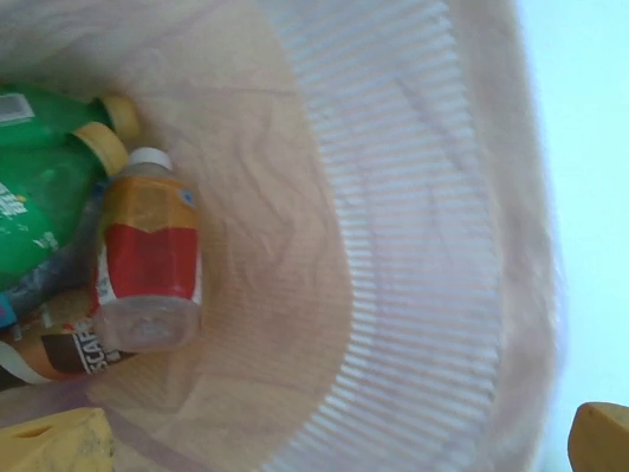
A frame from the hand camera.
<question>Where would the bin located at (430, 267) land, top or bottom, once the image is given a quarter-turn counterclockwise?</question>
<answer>top</answer>
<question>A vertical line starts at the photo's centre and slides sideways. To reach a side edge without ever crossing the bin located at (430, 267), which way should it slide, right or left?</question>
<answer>left</answer>
